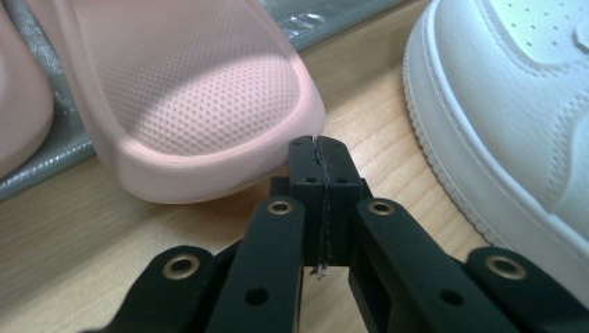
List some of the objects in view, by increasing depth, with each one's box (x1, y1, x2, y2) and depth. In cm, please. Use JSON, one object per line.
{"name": "pink slipper", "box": [28, 0, 325, 203], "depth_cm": 10.2}
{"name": "pink slipper", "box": [0, 4, 53, 178], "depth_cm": 11.5}
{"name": "white sneaker", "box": [404, 0, 589, 305], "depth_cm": 11.8}
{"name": "gray plastic strip", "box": [0, 0, 403, 201], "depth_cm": 19.1}

